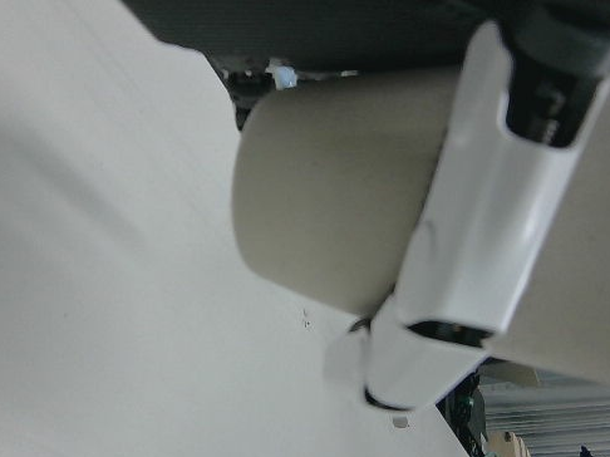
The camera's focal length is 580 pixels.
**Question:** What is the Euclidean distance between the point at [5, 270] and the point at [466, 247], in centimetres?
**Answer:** 29.9 cm.

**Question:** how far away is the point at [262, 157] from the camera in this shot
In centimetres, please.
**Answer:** 11.6 cm.

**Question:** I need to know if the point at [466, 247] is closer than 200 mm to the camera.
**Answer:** Yes.

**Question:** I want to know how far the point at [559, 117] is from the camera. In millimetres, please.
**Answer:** 71 mm.

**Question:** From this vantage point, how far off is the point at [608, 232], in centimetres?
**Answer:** 8.9 cm.

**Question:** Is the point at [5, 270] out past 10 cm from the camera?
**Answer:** Yes.

